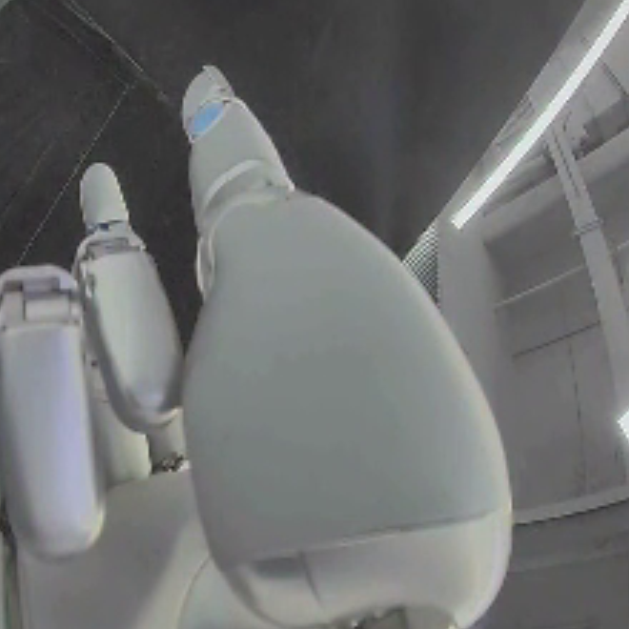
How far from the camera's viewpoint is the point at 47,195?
623 mm

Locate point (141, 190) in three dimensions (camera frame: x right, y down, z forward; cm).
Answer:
(-37.9, -21.8, 77.3)

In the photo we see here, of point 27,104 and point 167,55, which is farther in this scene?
point 167,55

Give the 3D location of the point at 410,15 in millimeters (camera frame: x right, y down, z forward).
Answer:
(294, -629, 922)

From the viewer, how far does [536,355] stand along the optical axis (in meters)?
2.752

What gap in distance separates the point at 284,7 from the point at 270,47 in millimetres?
91

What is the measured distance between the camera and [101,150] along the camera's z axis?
0.693 meters

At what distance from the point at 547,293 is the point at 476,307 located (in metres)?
0.661

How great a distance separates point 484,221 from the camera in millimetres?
2832

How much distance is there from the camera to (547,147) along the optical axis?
8.505 ft

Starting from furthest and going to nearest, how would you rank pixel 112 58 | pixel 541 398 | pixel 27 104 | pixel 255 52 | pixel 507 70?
pixel 541 398 → pixel 507 70 → pixel 255 52 → pixel 112 58 → pixel 27 104

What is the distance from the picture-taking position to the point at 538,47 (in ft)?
3.513

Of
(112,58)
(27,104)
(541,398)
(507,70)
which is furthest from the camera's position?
(541,398)

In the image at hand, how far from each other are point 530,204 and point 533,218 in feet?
0.379

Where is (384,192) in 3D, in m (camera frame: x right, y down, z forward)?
(0.237, -0.312, 1.252)

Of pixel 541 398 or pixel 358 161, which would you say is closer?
pixel 358 161

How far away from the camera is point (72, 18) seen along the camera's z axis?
58.3cm

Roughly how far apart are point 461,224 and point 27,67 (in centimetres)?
248.3

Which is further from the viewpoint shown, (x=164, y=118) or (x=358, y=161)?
(x=358, y=161)

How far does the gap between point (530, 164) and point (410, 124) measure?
6.968 feet

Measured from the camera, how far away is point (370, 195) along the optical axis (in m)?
1.240

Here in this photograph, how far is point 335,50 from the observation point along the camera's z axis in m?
0.930

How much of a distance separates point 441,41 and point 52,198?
3.508 feet
